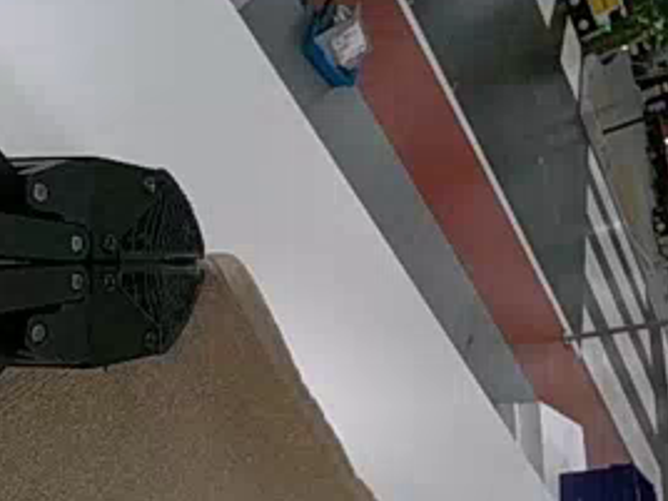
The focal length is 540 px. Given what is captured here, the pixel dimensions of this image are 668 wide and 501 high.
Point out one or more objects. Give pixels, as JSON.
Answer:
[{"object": "towel", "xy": [143, 462]}]

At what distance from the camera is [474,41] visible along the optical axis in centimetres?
356.9

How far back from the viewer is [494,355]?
8.407 ft

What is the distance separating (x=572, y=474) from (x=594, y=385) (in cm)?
183.3

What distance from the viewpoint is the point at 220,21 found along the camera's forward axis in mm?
397

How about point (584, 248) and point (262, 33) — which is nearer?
point (262, 33)

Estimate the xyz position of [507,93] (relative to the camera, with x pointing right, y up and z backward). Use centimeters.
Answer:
(126.7, 114.7, -385.6)

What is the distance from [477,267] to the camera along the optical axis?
264.6cm

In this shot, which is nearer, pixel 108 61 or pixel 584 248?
pixel 108 61

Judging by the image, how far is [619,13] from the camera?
24.395ft

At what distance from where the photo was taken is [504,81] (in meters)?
3.904

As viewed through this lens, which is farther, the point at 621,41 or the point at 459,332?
the point at 621,41

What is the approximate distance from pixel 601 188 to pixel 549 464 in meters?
4.605

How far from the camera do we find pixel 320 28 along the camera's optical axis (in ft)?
6.300

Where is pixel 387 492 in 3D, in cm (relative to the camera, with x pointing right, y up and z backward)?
(4.2, -18.6, -40.8)

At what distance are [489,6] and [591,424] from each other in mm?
3193

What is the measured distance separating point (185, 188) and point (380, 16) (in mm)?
2433

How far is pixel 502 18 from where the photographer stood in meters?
4.315
